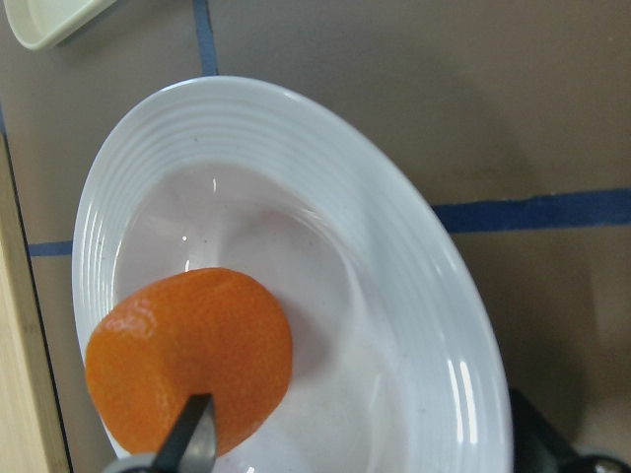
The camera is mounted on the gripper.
Q: How far to the left or right of where the gripper is pointing is the plate at pixel (233, 172)? Measure in millimeters. Tell me briefly.
A: Should be 44 mm to the left.
Q: For the gripper to line up with the plate at pixel (233, 172), what vertical move in the end effector's frame is needed? Measure in millimeters. Tell me briefly.
A: Jog 80 mm up.
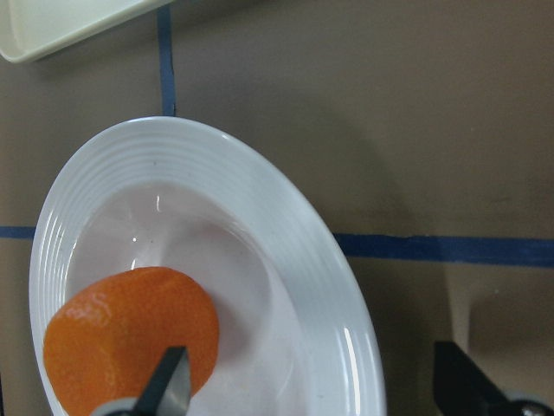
Q: How far to the left or right of where the gripper is pointing is the plate at pixel (160, 191)? Measure in millimeters. Tell me briefly.
A: Should be 69 mm to the left.
Q: For the gripper to line up with the plate at pixel (160, 191), what vertical move in the end effector's frame is needed? Measure in millimeters. Tell me briefly.
A: Jog 62 mm up.
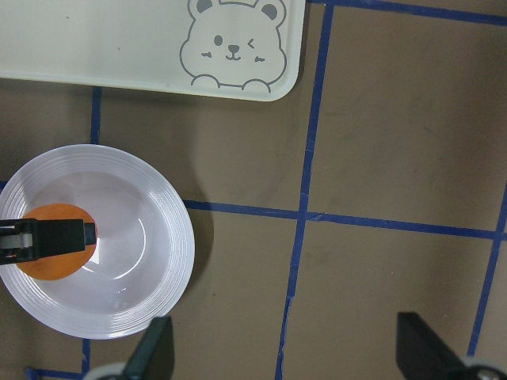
Q: How far to the left or right of where the gripper is pointing is the plate at pixel (135, 277)? Measure in millimeters. Tell me briefly.
A: Should be 155 mm to the left.
